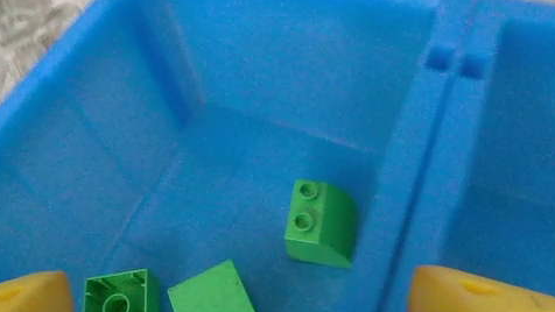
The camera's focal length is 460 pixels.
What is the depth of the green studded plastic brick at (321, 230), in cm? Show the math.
Actual size ~ 3.8 cm
Edges: (316, 262), (330, 185)
Apparent size = sqrt((330 - 316)**2 + (262 - 185)**2) = 78 px
Distance = focal length * actual size / apparent size = 460 * 3.8 / 78 = 22.4 cm
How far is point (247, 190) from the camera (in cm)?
26.2
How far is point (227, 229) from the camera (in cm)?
25.2
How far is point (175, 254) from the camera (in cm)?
24.7
